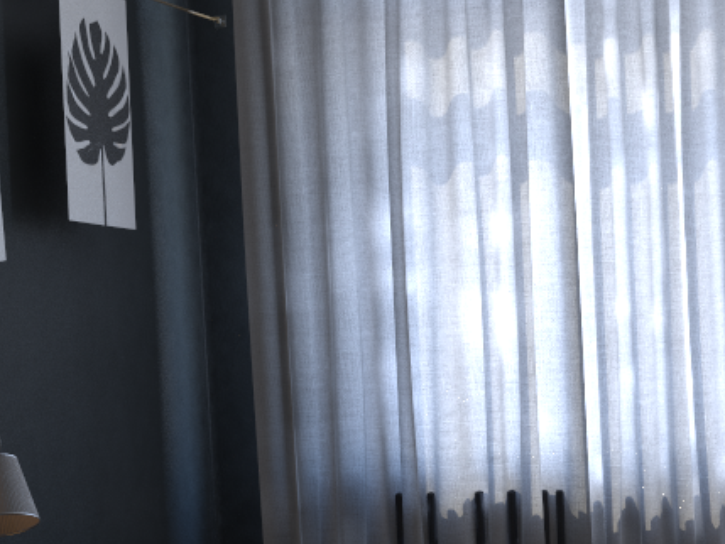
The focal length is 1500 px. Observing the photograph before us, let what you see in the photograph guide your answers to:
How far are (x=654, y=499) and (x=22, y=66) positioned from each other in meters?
2.00

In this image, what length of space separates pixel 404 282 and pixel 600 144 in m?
0.67

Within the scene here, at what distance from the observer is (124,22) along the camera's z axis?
376 cm

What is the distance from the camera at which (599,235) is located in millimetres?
4077

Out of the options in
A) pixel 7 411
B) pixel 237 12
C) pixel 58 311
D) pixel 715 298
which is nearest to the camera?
pixel 7 411

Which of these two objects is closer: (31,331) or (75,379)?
(31,331)

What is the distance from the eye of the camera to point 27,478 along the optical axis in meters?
3.32

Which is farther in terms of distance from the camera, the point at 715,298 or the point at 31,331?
the point at 715,298

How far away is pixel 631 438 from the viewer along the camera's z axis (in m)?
4.11

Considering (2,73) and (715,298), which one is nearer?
(2,73)

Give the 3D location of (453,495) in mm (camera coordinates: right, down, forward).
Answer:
(258, 634, 4203)

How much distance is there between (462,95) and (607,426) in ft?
3.32

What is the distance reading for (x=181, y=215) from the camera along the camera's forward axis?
4.42 meters

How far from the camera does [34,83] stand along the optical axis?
11.5 feet

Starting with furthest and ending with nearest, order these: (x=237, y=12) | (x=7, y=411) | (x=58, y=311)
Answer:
(x=237, y=12) > (x=58, y=311) > (x=7, y=411)

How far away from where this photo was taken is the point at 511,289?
422 cm

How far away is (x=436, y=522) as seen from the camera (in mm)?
4250

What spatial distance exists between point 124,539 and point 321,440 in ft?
2.29

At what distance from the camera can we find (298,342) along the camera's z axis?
4.35 meters

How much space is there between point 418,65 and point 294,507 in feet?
4.31

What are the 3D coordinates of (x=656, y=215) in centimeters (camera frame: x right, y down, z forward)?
(80, -15, 409)

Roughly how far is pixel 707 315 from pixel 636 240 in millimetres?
277

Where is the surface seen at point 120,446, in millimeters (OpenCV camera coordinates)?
(-622, 452, 3858)
